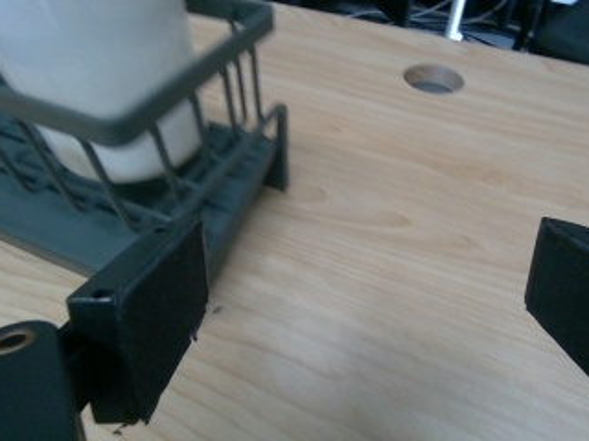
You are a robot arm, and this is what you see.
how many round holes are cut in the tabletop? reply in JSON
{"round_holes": 1}
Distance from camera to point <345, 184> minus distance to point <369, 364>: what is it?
Approximately 0.075 m.
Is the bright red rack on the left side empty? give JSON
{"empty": false, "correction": "the rack is dark grey-green, not bright red, and it has a white container in it"}
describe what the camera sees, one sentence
A light wood-grain table seen between two black gripper fingers, with a dark slatted rack holding a white container on the left and a round hole in the tabletop toward the back.
